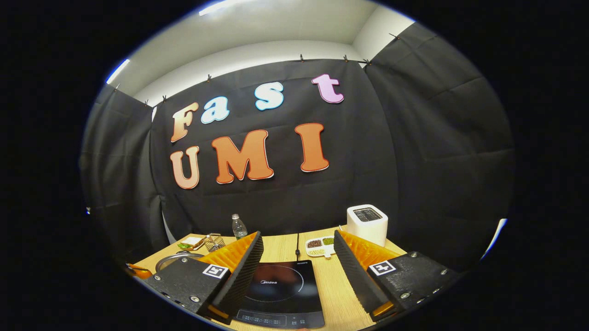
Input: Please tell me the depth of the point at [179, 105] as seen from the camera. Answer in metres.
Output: 0.854 m or so.
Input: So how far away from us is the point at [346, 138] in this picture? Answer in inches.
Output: Maybe 34.6 in.
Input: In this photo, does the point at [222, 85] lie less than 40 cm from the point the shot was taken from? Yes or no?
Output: no
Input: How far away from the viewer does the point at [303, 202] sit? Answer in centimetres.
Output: That's 88.9 cm.
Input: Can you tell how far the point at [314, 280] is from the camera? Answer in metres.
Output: That's 0.312 m.
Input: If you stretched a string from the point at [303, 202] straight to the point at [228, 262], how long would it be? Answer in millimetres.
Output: Roughly 830 mm.
